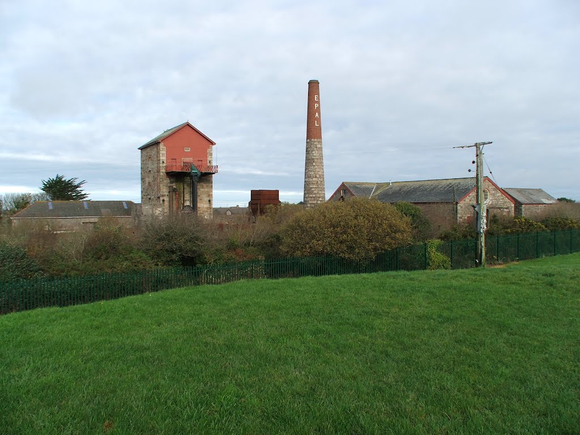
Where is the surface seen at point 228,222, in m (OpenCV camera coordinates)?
(-3.23, 0.28, 22.16)

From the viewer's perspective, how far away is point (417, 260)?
18562 mm

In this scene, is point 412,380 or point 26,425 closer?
point 26,425

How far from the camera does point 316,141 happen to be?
28641 millimetres

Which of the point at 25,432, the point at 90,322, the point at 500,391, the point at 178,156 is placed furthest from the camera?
the point at 178,156

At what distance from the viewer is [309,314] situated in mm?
8562

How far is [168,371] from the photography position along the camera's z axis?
5.46 metres

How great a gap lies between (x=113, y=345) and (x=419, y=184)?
4059 centimetres

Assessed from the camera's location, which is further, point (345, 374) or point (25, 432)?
point (345, 374)

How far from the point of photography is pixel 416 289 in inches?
433

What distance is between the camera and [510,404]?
4.54m

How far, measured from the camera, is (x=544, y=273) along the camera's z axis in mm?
13398

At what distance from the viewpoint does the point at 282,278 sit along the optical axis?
592 inches

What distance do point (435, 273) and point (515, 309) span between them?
5.21m

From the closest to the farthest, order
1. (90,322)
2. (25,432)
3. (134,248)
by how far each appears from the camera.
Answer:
(25,432) → (90,322) → (134,248)

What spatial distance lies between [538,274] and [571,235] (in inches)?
711

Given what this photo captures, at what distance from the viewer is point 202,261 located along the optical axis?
1650cm

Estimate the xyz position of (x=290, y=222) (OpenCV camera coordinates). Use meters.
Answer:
(0.01, 0.23, 18.02)

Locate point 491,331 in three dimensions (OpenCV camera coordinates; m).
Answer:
(3.48, 1.96, 7.27)

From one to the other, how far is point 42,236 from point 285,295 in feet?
36.1

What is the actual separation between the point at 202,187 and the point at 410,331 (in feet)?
91.3

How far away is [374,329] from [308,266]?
9.02 m

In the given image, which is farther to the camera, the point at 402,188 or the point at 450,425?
the point at 402,188
